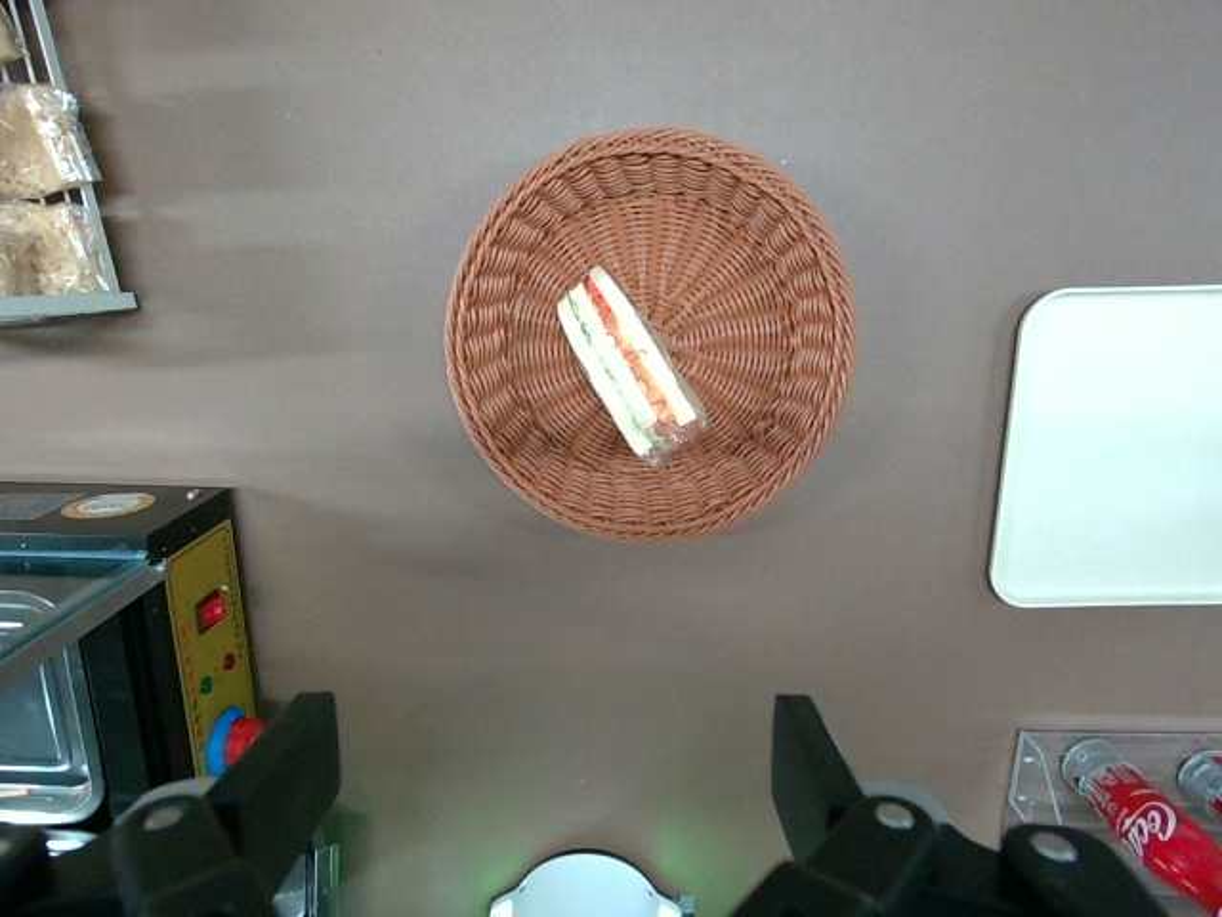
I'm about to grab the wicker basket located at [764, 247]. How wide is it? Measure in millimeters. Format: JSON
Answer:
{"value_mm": 292}
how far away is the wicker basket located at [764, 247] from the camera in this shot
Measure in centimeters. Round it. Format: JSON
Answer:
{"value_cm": 55}
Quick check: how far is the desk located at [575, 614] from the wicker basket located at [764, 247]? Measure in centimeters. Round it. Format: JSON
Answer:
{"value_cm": 34}
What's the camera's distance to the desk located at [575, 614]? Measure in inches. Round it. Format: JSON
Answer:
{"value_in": 26}
